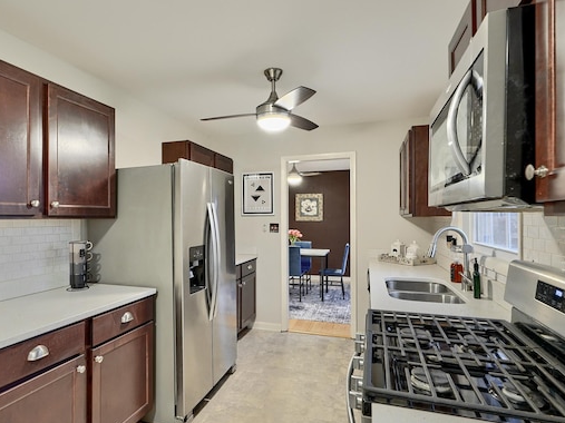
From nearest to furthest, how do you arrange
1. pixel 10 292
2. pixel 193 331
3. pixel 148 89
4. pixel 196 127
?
pixel 10 292
pixel 193 331
pixel 148 89
pixel 196 127

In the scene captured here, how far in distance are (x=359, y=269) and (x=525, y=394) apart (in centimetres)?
316

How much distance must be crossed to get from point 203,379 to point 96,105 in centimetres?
200

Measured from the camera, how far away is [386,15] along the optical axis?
1.91m

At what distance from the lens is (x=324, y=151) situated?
13.6ft

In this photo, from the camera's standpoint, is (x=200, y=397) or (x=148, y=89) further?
(x=148, y=89)

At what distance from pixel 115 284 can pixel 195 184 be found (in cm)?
88

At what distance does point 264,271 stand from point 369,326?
2.96 metres

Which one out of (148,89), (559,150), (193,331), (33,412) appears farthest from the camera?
(148,89)

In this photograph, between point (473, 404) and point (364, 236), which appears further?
point (364, 236)

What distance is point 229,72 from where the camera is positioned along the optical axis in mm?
2528

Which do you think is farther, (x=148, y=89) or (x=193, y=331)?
(x=148, y=89)

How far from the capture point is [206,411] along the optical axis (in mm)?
2382

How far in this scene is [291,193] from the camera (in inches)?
314

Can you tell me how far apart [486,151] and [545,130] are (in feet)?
0.33

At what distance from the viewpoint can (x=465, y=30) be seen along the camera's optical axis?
1.32 metres

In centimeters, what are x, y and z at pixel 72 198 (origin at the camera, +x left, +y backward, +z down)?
(122, -192, -7)

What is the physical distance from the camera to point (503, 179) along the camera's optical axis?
0.78 m

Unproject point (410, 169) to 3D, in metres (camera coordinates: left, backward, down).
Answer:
(-1.07, -3.03, -0.35)

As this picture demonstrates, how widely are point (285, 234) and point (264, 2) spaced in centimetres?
282

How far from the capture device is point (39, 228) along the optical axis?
210 centimetres

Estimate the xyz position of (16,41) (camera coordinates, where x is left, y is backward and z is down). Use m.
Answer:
(1.57, -1.95, -1.00)

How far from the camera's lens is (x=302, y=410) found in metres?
2.45
